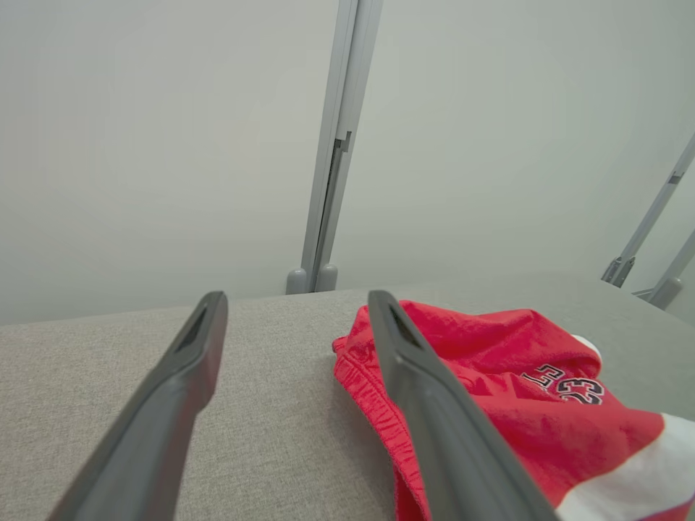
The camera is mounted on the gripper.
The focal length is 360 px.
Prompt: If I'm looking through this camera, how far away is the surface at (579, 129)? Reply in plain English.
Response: Roughly 0.821 metres.

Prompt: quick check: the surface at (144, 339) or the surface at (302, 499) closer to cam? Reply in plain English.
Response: It looks like the surface at (302, 499) is nearer.

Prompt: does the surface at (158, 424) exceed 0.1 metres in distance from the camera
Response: nope

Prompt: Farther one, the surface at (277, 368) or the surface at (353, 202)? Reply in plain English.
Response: The surface at (353, 202), it's more distant.

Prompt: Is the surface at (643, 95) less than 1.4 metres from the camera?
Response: yep

